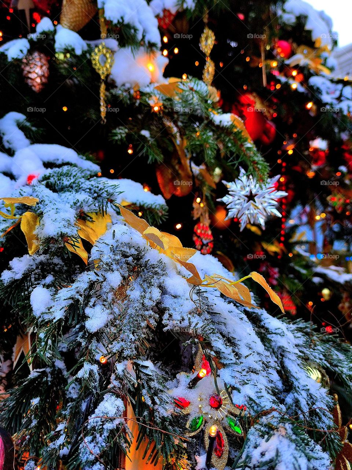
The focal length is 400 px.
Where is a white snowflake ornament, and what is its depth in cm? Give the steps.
Pixel: (252, 199)
Edge pixels: (217, 199), (286, 195)
Span in pixels = √((286 - 217)² + (199 - 195)²) = 69 px
True span ≈ 10.0 cm
Distance = focal length · true span / span in pixels = 400 · 10.0 / 69 = 58.0 cm
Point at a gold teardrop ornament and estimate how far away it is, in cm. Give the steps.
Pixel: (103, 70)
Edge pixels: (102, 42), (103, 123)
Span in pixels = √((103 - 102)² + (123 - 42)²) = 81 px
True span ≈ 14.6 cm
Distance = focal length · true span / span in pixels = 400 · 14.6 / 81 = 72.1 cm
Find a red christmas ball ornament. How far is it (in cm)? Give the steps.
Pixel: (203, 238)
Edge pixels: (199, 222), (207, 254)
Span in pixels = √((207 - 199)² + (254 - 222)²) = 33 px
True span ≈ 7.0 cm
Distance = focal length · true span / span in pixels = 400 · 7.0 / 33 = 84.8 cm
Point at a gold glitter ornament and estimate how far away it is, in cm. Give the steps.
Pixel: (207, 50)
Edge pixels: (206, 13), (208, 85)
Span in pixels = √((208 - 206)² + (85 - 13)²) = 72 px
True span ≈ 16.1 cm
Distance = focal length · true span / span in pixels = 400 · 16.1 / 72 = 89.4 cm
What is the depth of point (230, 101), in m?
1.065
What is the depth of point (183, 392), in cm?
45.0
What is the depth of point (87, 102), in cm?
75.3
